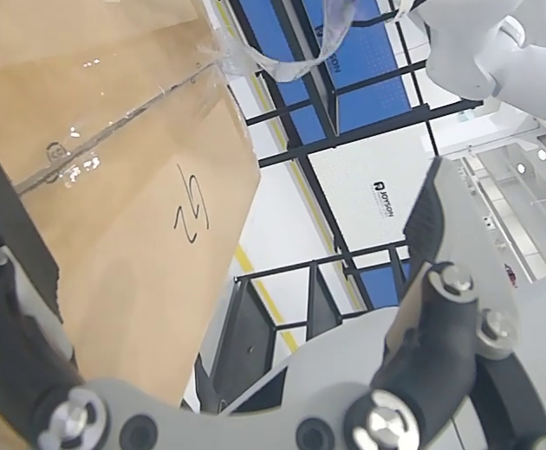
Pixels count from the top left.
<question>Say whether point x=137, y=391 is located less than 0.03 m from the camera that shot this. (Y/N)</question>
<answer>N</answer>
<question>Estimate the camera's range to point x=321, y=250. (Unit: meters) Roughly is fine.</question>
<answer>Roughly 3.66 m</answer>
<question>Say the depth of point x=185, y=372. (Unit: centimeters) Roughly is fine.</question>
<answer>Roughly 20 cm</answer>
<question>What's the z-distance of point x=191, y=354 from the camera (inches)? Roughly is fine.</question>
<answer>Roughly 8 in</answer>
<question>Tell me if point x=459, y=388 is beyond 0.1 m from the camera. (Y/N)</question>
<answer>N</answer>
